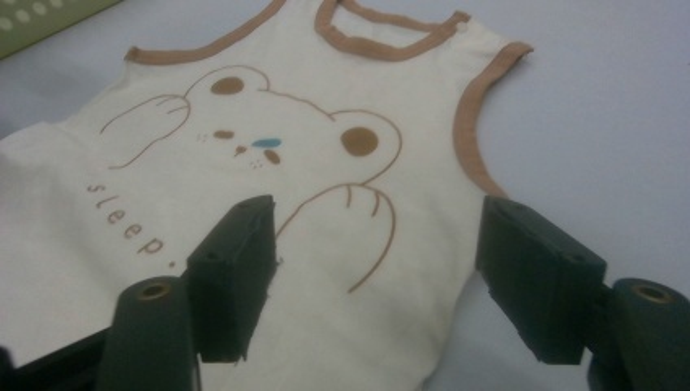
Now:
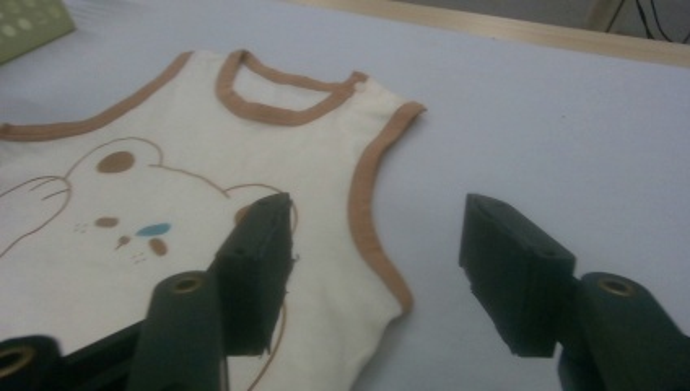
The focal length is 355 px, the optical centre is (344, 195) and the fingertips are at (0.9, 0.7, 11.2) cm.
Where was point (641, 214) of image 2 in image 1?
out of view
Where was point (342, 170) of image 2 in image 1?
[445, 102]
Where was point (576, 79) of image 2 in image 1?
out of view
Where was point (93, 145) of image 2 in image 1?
[206, 71]
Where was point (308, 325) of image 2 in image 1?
[417, 231]
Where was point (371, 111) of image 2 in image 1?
[474, 50]
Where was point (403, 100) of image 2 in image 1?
[508, 40]
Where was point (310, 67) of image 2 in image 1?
[408, 7]
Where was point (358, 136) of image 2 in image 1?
[461, 72]
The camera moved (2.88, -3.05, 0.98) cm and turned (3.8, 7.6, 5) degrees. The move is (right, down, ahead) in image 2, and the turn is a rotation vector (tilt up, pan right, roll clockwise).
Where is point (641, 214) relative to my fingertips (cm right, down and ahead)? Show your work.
In image 1: out of view, so can't triangulate
Estimated depth: about 18.3 cm
Right of the camera: about 15.5 cm
Down from the camera: about 1.0 cm
Offset = (right, down, depth) - fingertips = (15.5, 1.0, 18.3) - (0.9, 0.7, 11.2) = (14.6, 0.3, 7.1) cm
Would closing now pinch that exact spot? no
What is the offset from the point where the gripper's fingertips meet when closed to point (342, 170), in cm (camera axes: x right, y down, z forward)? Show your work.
In image 1: (445, 102)
Lens distortion: small
Without the rotation = (445, 102) rotated by (-3.8, -7.6, -5) degrees = (388, 123)
Parallax in y = 123 - 170 = -47 px
Pixels from centre = 123 - 195 = -72 px
Depth = (focal length * move down - pixels from centre * move ahead) / parallax = (355 * (-3.05) - (-72) * 0.98) / (-47) = (-1082.75 - (-70.56)) / (-47) = -1012.19 / (-47) = 21.5 cm
Right of the camera = (x - centre x) * depth / focal length = (342 - 344) * 21.5 / 355 = -0.1 cm
Down from the camera = (y - centre y) * depth / focal length = (170 - 195) * 21.5 / 355 = -1.5 cm
Offset = (right, down, depth) - fingertips = (-0.1, -1.5, 21.5) - (0.9, 0.7, 11.2) = (-1.0, -2.2, 10.3) cm
Would closing now pinch that exact spot? no
